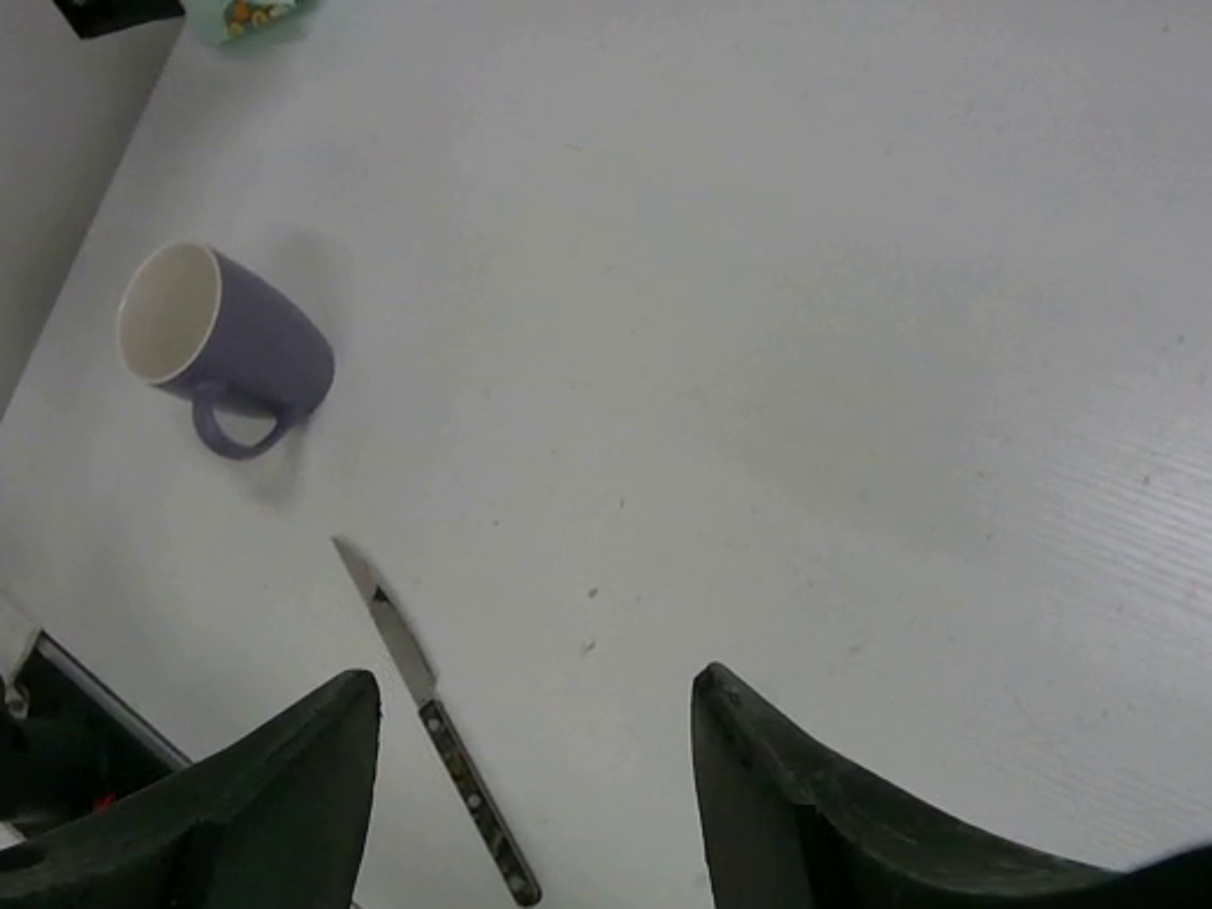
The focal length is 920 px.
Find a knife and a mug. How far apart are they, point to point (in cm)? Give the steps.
Knife: pixel (392, 627), depth ≈ 50.3 cm
Mug: pixel (207, 335), depth ≈ 46.5 cm
Offset in the image plane ≈ 17.5 cm
Depth offset = 50.3 − 46.5 = 3.8 cm
Distance = √(offset in the image plane² + depth offset²) = √(17.5² + 3.8²) = 17.9 cm
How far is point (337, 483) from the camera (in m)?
0.54
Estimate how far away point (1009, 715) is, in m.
0.36
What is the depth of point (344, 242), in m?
0.58
